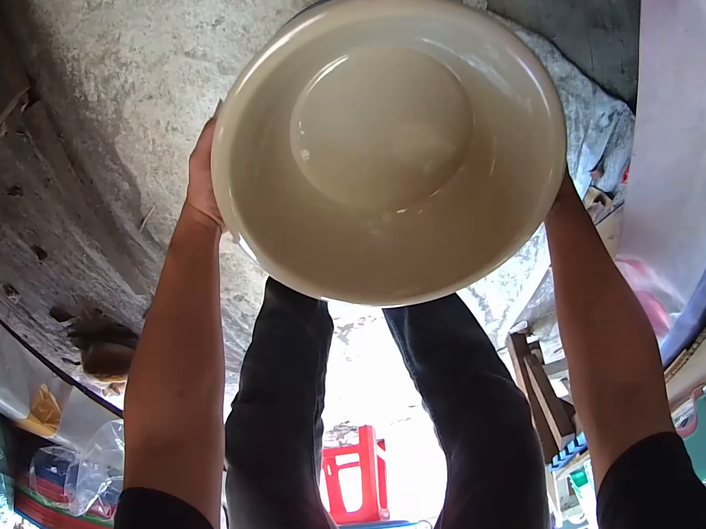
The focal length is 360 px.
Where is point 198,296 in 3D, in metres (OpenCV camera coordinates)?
(-0.132, 0.028, 0.290)

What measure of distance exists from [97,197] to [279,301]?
42.9 cm

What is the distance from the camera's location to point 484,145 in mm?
359

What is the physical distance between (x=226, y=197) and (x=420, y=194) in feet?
0.88

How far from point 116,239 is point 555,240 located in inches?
30.03

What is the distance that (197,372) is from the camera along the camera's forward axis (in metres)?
0.26

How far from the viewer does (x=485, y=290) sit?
834mm

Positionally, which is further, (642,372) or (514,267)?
(514,267)

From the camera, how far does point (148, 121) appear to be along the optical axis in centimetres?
48.1

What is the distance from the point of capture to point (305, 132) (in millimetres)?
375

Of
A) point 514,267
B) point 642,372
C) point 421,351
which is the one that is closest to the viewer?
point 642,372

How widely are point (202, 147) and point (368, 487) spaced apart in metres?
1.48

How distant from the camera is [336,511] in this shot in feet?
4.81

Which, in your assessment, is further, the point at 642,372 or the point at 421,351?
the point at 421,351

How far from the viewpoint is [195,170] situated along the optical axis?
31.0 cm

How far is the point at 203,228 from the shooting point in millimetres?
312

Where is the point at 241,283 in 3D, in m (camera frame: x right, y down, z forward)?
(-0.242, 0.041, 0.759)

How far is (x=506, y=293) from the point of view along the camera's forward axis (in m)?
0.85

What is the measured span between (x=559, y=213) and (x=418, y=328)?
0.27 m

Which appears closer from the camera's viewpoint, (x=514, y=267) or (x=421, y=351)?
(x=421, y=351)

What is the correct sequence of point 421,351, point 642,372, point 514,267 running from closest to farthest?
point 642,372 < point 421,351 < point 514,267

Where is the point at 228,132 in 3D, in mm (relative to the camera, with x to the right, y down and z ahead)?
(-100, -103, 263)

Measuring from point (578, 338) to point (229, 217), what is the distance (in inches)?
13.13
